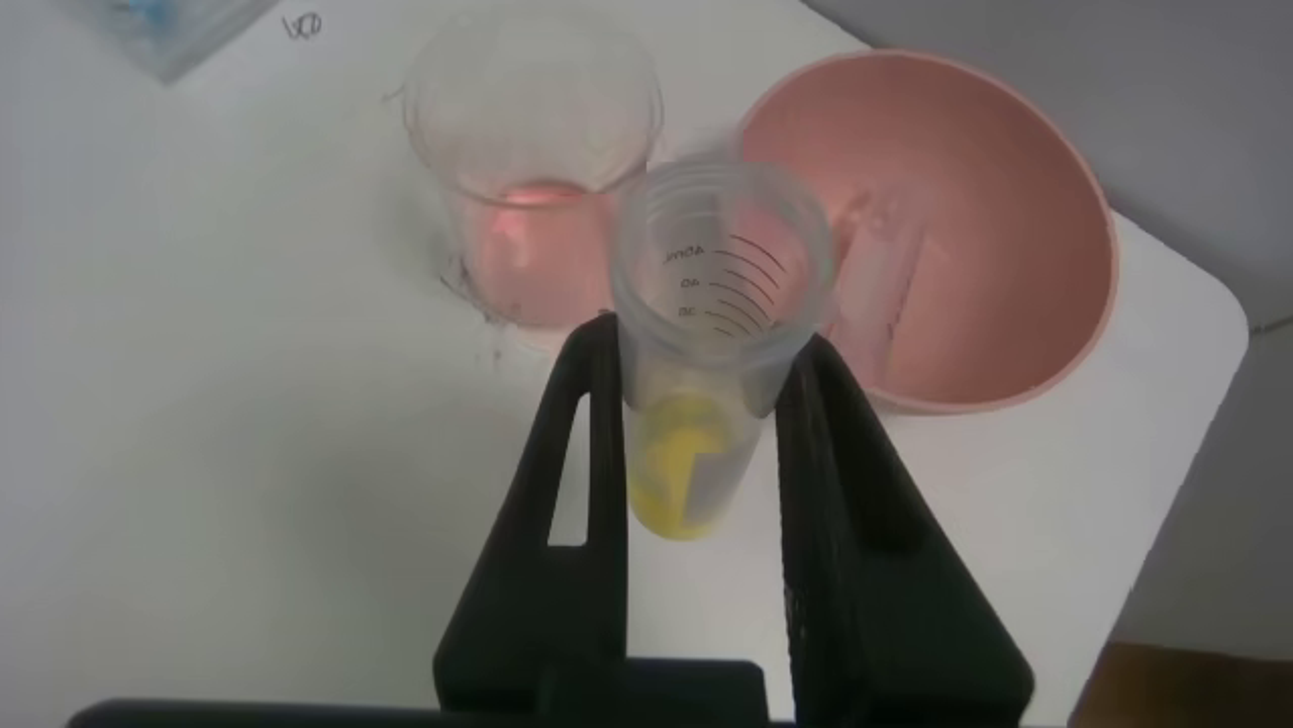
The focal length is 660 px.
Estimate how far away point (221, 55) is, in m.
0.321
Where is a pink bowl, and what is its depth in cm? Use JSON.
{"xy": [885, 118], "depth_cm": 28.2}
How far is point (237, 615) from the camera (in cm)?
24.4
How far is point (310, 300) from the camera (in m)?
0.286
